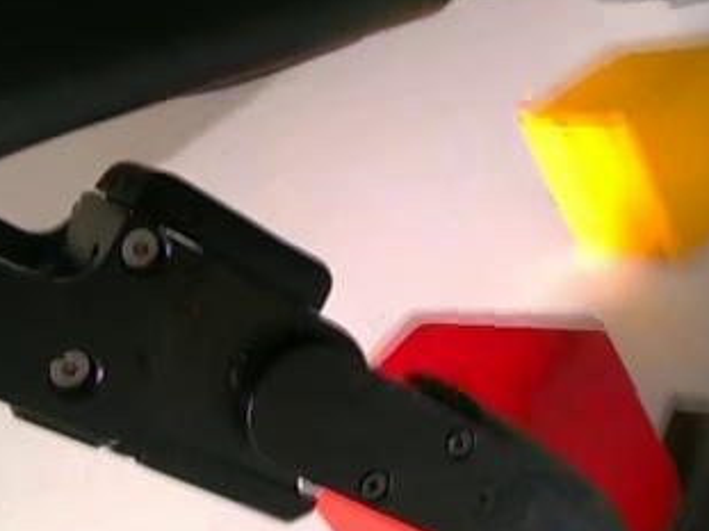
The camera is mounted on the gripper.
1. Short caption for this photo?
Black robot gripper near colourful objects
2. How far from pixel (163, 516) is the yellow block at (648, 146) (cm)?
16.1 cm
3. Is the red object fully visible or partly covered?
It is partly covered by the black gripper.
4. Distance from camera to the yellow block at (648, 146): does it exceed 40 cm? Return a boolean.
false
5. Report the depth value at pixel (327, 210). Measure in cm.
37.8 cm
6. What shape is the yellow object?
It is a block with flat faces and straight edges.
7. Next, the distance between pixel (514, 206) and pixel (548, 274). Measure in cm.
5.0 cm
